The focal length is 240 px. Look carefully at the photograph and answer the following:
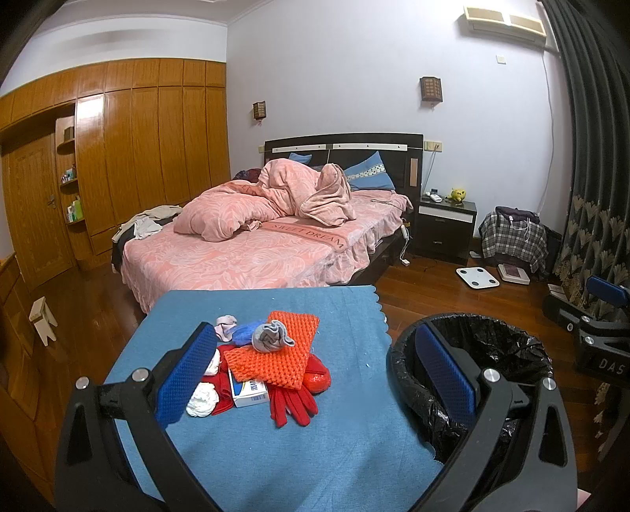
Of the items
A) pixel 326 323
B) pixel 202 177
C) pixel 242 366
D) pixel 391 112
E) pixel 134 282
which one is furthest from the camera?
pixel 202 177

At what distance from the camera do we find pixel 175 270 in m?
0.83

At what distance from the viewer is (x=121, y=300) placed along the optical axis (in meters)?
1.57

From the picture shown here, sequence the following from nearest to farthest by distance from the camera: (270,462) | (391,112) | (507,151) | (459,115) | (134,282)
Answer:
(270,462) < (134,282) < (507,151) < (459,115) < (391,112)

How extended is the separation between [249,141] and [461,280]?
312.2 cm

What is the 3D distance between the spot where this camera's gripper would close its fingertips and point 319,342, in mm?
342

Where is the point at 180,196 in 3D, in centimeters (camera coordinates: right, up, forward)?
(-190.2, 87.2, 290.6)

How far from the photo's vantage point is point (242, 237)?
1153mm

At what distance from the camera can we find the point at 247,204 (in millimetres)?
1184

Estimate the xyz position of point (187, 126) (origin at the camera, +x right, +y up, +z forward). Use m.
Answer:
(-1.803, 1.840, 2.647)

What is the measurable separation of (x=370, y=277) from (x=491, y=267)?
1152 mm

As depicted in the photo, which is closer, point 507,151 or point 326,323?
point 326,323

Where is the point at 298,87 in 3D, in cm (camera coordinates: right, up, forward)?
(-22.2, 203.5, 235.0)

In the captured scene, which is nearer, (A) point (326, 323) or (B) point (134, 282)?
(A) point (326, 323)

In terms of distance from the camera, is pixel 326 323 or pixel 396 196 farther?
pixel 396 196

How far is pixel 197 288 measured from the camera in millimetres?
716

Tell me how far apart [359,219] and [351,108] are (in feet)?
4.98

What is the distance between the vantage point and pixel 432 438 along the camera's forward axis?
0.23 meters

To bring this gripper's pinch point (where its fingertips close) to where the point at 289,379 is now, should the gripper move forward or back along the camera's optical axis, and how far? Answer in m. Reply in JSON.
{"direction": "forward", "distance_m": 0.182}

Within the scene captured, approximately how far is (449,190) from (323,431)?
220.8cm

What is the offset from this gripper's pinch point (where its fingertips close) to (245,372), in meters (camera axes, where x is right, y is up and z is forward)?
(-0.108, -0.135, 0.192)

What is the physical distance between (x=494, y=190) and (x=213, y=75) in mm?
3937

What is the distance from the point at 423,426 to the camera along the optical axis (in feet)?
0.85

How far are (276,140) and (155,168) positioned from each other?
1637 mm

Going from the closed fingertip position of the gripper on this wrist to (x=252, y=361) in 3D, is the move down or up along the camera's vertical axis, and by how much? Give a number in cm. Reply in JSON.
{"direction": "down", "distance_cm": 12.1}

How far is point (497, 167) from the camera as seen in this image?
61.94 inches

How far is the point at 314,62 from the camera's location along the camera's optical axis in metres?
2.11
